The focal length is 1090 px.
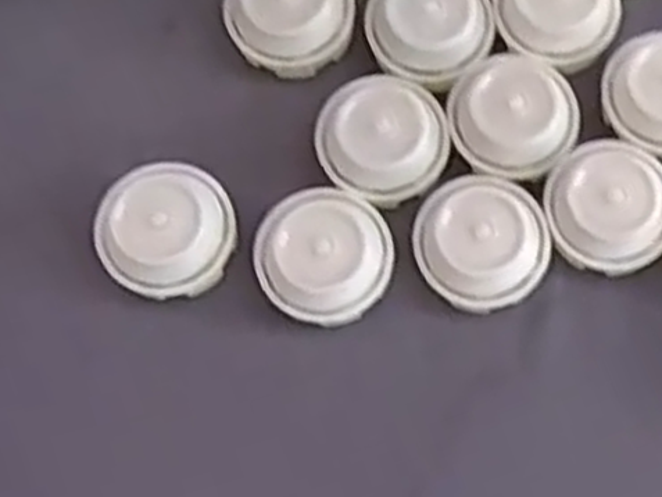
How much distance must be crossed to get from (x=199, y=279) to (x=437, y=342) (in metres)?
0.119

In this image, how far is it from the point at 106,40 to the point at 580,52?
9.56 inches

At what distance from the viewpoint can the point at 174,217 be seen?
0.534 m

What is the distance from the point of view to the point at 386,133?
54.1cm

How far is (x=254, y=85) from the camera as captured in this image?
23.46 inches

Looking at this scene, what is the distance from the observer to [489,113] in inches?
21.07

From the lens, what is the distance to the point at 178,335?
1.805ft

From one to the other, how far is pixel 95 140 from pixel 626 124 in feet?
0.874

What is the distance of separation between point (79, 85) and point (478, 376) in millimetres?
244

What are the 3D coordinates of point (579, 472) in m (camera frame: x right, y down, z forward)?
(0.115, 0.105, 0.499)

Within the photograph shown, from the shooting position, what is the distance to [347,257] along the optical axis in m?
0.522

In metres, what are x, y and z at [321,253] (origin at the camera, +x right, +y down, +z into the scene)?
(-0.004, 0.002, 0.523)

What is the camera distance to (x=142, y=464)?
559 mm

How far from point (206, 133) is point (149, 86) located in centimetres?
3.8

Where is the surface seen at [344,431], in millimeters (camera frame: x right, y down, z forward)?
(7, 86, 520)

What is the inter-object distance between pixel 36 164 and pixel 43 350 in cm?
9.2

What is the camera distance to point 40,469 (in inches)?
22.48

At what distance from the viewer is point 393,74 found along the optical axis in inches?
22.02
